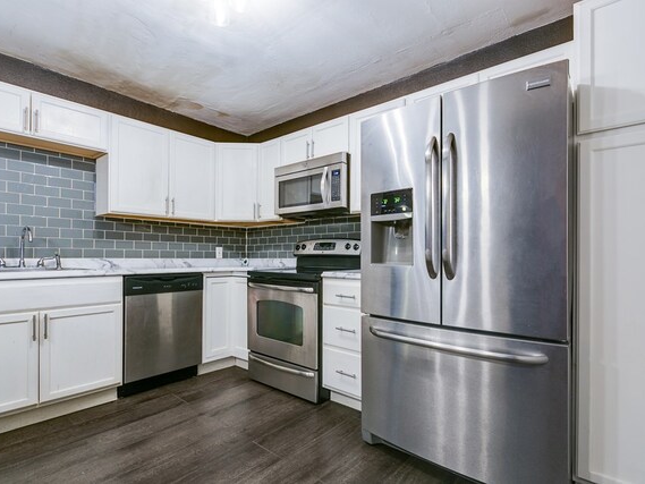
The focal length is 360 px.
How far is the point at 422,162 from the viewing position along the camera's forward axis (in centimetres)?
168

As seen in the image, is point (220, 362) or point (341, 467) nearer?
point (341, 467)

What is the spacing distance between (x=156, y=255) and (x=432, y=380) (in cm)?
261

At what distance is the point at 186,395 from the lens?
8.18ft

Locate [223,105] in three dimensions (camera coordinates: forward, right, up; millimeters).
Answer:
(3153, -880, 1211)

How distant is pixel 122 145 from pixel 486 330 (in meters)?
2.79

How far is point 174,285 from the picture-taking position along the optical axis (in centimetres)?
268

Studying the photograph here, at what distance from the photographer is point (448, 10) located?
6.47 ft

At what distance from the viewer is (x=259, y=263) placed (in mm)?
3777

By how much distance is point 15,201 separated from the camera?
244cm

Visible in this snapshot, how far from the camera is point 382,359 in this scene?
5.92ft

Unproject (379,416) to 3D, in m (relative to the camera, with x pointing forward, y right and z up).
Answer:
(1.81, 0.28, -0.88)

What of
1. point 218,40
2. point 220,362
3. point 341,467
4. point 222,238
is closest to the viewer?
point 341,467

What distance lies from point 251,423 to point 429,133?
1875mm

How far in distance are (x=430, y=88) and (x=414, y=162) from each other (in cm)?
98

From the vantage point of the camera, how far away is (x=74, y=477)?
1.56m

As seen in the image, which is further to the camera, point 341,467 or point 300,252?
point 300,252

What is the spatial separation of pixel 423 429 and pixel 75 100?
3.17 metres

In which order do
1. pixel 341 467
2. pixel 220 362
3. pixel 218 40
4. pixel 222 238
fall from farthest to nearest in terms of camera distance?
pixel 222 238, pixel 220 362, pixel 218 40, pixel 341 467

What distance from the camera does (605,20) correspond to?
4.73 ft

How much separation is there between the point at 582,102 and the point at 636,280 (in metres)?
0.73

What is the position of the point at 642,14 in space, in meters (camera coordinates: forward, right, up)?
(1.37, 1.20, 0.85)
